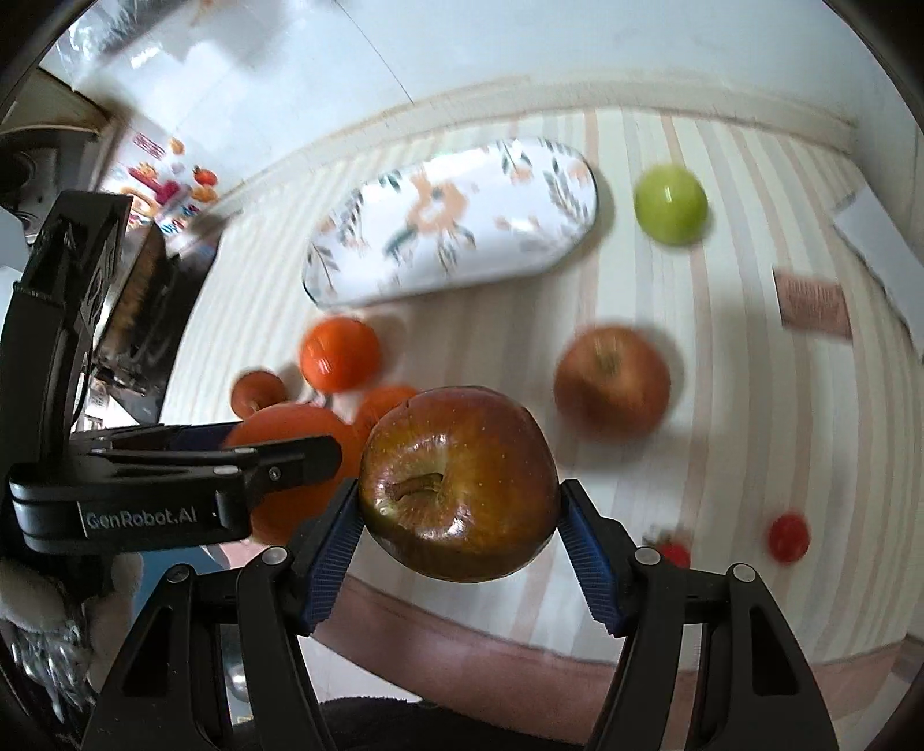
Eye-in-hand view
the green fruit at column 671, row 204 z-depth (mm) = 170
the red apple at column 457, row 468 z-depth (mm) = 91
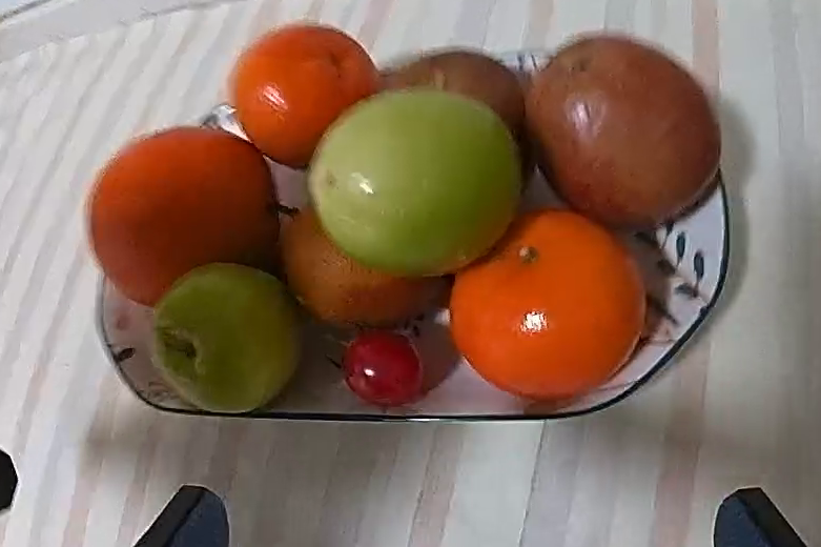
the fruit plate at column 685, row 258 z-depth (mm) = 224
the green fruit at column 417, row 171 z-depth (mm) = 168
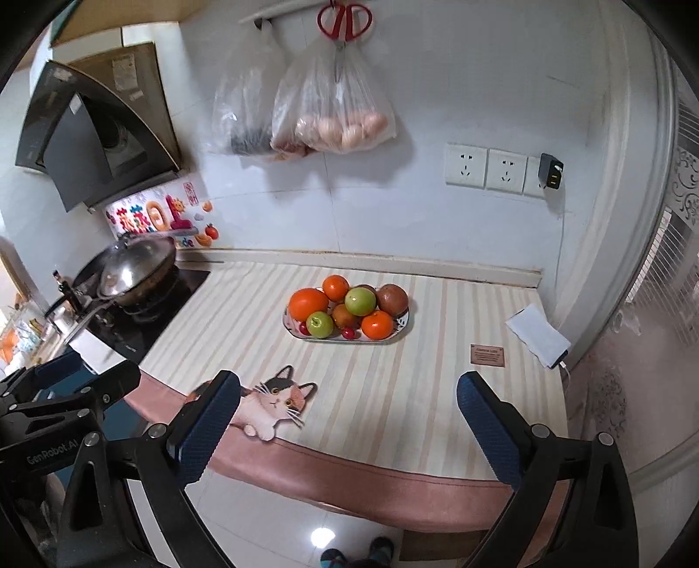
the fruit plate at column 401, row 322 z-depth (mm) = 553
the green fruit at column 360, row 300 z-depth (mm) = 509
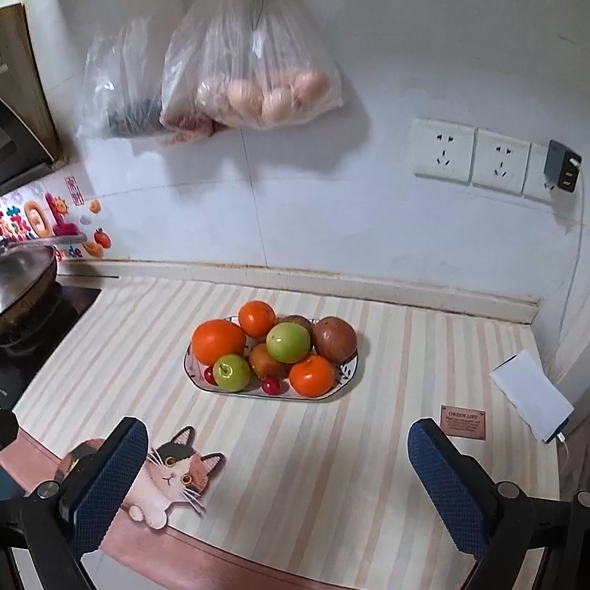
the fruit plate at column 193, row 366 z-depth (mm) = 513
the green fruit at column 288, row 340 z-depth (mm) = 425
